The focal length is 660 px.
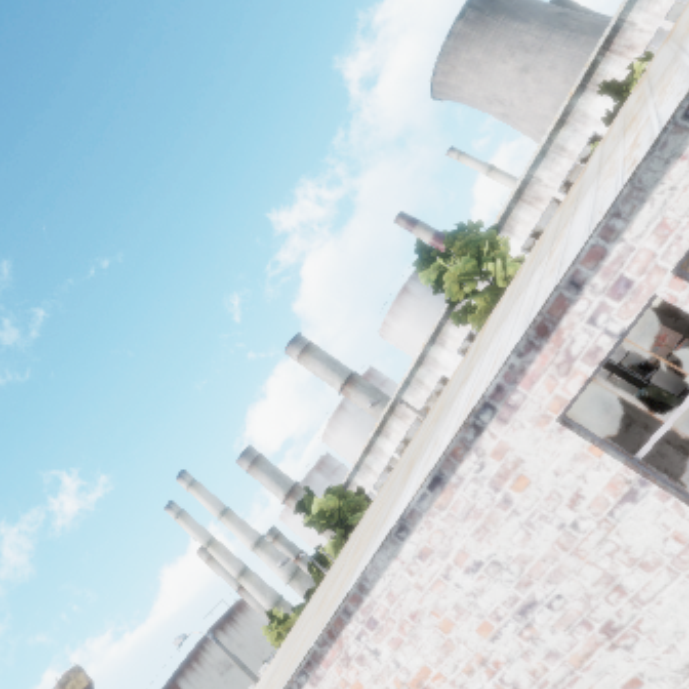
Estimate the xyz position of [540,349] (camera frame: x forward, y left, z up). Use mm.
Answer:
(7549, -2001, 18)

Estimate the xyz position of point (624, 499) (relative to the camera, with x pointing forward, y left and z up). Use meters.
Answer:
(7.80, -2.81, -1.52)

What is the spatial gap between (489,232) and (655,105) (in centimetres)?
1737

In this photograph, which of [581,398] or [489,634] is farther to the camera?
[581,398]

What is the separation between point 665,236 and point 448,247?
19.2 m

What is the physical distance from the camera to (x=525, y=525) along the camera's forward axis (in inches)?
333

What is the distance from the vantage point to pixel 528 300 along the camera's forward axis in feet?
28.6

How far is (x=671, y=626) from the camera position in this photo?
8.12 meters

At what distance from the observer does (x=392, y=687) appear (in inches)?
412

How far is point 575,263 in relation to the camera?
7048mm

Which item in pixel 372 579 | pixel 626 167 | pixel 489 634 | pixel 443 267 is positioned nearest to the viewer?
pixel 626 167

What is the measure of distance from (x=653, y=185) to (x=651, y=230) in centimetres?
42

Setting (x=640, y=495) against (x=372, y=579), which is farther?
(x=372, y=579)

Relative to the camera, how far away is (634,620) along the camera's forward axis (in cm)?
829

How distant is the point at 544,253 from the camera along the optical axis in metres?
10.2

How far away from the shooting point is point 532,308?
7.81 metres

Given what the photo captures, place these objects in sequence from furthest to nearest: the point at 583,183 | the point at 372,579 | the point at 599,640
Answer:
the point at 583,183
the point at 372,579
the point at 599,640

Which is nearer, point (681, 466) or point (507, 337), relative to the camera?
point (507, 337)

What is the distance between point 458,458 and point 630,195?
11.8ft

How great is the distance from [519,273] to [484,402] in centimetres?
526

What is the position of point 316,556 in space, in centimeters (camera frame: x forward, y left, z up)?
(7343, 360, -2180)

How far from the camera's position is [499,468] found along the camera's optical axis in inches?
328

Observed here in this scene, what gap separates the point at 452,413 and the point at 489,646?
291cm
